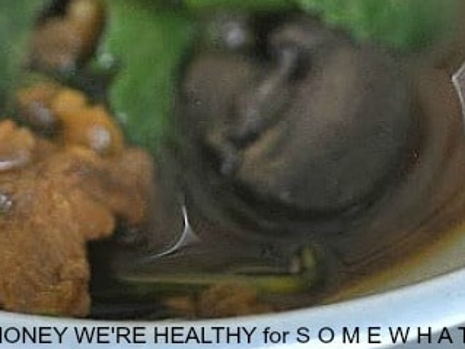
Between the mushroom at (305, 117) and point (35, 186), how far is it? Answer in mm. 31 mm
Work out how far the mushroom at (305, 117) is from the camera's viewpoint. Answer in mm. 197 mm
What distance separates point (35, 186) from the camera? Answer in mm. 182 mm
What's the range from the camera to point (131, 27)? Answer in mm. 203 mm
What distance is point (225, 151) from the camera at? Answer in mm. 195 mm
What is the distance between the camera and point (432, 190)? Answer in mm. 193 mm
